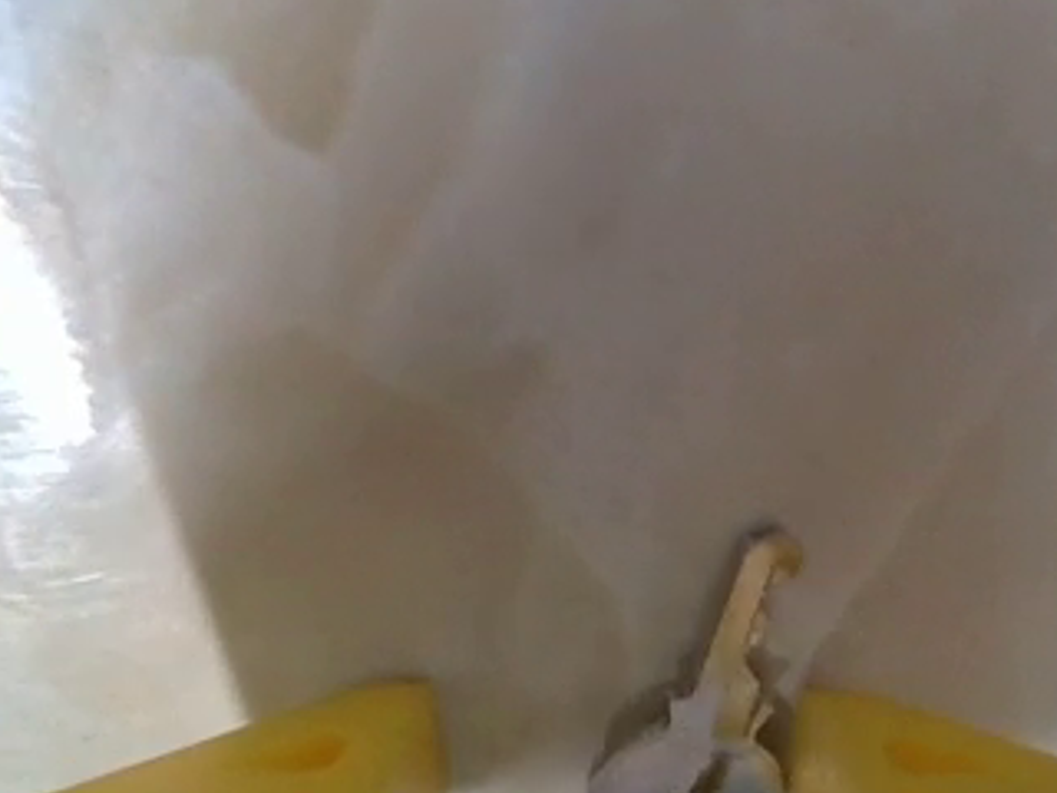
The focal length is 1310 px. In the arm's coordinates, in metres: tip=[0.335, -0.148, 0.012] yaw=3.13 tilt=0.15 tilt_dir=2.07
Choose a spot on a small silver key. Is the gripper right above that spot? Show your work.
Small silver key: pixel (701, 741)
Where the gripper would land: (620, 746)
Error right in the picture ≈ 0.005 m
Error up in the picture ≈ 0.003 m
Picture right, in the arm's axes = (cos(yaw), sin(yaw)) = (cos(3.13), sin(3.13)) = (-1.000, 0.012)
Picture up, in the arm's axes = (-sin(yaw), cos(yaw)) = (-0.012, -1.000)
Move = error right × picture right + error up × picture up = 0.005 × (-1.000, 0.012) + 0.003 × (-0.012, -1.000) = (-0.005, -0.003) m
New position = tip + move = (0.335, -0.148) + (-0.005, -0.003) = (0.330, -0.151) m
Length of the move = √((-0.005)² + (-0.003)²) = 0.006 m
Lined up (within 0.02 m)? 0.006 < 0.02, so yes
